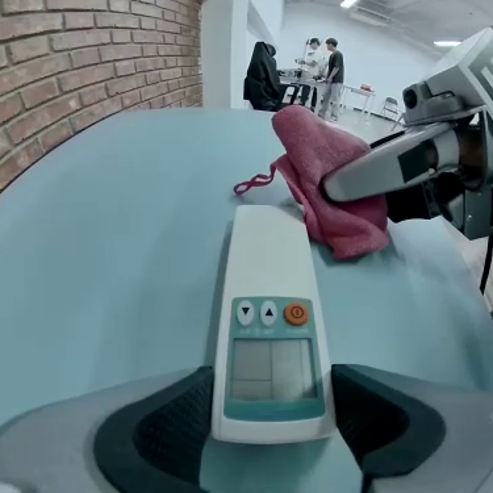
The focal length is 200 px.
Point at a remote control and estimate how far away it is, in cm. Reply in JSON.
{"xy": [270, 293], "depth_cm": 11.6}
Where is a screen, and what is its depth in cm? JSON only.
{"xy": [270, 381], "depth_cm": 8.4}
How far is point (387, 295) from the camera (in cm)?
13.9
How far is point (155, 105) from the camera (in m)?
0.630
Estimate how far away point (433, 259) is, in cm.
17.0
